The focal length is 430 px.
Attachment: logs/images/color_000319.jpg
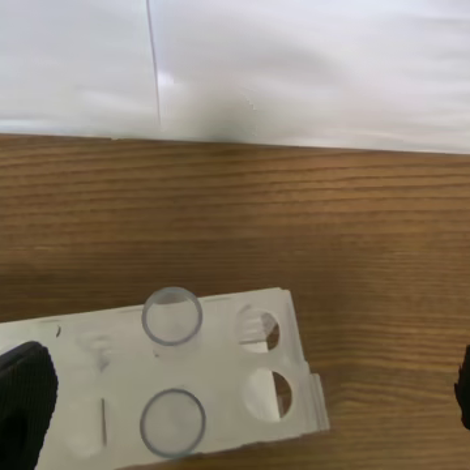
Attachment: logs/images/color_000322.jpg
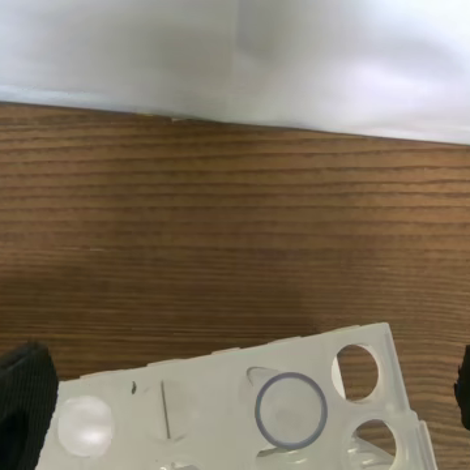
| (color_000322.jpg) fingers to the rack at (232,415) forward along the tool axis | 2 cm |
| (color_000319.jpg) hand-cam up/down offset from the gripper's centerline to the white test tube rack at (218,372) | down by 4 cm |
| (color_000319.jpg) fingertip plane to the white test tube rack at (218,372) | 4 cm |
